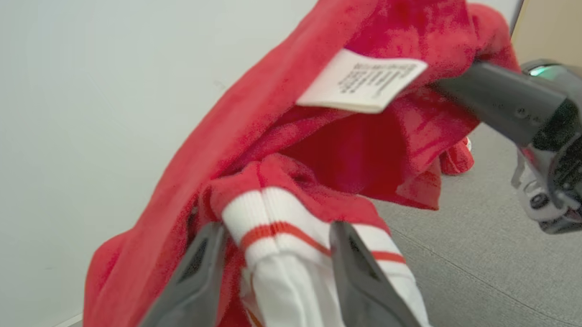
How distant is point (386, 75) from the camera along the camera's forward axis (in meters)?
0.116

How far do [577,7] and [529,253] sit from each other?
1215 mm

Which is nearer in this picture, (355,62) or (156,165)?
(355,62)

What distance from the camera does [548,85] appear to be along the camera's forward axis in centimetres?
15.4

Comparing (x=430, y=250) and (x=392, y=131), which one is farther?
(x=430, y=250)

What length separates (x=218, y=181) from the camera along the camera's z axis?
111 mm

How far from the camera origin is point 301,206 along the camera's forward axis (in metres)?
0.113

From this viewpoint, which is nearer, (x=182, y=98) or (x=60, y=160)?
(x=60, y=160)

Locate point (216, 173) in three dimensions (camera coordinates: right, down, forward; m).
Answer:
(-0.025, 0.003, 0.116)

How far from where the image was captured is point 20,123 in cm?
44.2

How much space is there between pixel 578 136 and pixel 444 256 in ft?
1.179

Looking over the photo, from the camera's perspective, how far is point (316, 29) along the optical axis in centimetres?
13.0

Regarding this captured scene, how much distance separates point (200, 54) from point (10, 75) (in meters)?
0.277

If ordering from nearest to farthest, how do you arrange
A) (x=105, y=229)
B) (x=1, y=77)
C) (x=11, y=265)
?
(x=1, y=77) → (x=11, y=265) → (x=105, y=229)

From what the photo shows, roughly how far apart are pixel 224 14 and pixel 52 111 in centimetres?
31.1

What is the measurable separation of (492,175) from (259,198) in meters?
0.563

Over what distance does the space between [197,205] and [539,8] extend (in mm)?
1617

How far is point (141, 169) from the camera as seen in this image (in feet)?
1.941

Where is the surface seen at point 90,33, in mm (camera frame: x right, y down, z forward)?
(-270, -176, 471)

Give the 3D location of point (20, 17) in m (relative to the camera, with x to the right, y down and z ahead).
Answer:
(-0.324, -0.176, 0.410)

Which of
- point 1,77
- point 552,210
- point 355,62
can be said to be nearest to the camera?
point 355,62

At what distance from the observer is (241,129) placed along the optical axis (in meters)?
0.118

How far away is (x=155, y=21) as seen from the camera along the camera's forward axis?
1.737ft
